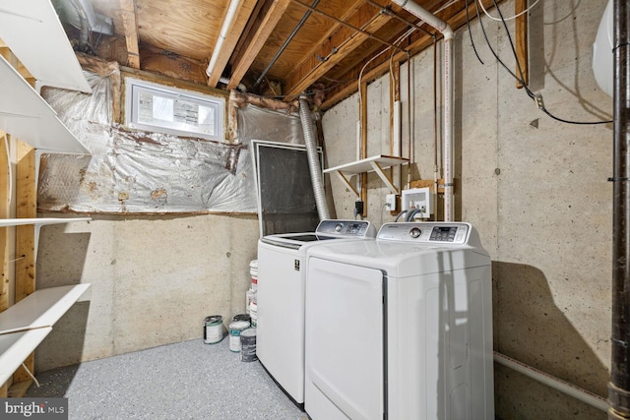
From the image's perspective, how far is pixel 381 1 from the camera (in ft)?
5.62

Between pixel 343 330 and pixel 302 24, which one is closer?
pixel 343 330

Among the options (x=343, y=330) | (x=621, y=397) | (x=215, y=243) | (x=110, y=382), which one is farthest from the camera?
(x=215, y=243)

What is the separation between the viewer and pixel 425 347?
3.38 feet

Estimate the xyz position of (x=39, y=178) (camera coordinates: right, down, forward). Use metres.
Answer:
(-1.94, -0.22, 1.95)

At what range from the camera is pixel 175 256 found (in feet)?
7.93

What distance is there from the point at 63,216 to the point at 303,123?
2.14m

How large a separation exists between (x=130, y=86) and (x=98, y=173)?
31.1 inches

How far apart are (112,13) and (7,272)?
1.88m

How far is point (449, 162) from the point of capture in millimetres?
1687

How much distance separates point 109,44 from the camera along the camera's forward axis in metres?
2.28

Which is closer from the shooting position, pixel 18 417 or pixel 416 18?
pixel 18 417

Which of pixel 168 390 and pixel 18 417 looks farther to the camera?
pixel 168 390

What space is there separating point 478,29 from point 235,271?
2.60 metres

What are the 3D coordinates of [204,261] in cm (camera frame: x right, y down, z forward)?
(-101, 47, 252)

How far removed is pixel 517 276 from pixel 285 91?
8.64 feet

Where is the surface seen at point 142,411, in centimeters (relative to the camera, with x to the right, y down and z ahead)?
(-100, 116, 159)

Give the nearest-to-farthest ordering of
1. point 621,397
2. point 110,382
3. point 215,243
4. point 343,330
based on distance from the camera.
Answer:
point 621,397 → point 343,330 → point 110,382 → point 215,243

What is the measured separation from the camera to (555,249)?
1321 millimetres

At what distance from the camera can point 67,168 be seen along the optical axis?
2.05 m

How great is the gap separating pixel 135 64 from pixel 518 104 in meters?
2.73

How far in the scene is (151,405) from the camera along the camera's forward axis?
164cm

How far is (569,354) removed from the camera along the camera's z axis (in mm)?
1271
